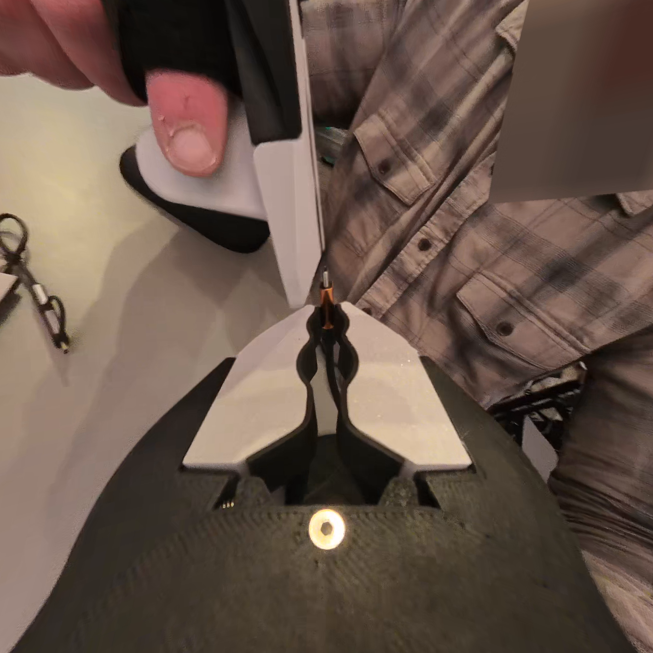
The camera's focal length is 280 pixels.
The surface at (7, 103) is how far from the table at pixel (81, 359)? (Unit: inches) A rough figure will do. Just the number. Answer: 12
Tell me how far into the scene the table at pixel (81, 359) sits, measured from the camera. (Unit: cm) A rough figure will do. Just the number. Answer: 22
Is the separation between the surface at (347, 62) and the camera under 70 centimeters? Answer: yes
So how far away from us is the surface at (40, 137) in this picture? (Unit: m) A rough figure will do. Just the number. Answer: 0.30
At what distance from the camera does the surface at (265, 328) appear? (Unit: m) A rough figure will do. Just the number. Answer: 0.34
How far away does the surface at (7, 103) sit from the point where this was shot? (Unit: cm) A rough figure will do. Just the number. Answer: 30
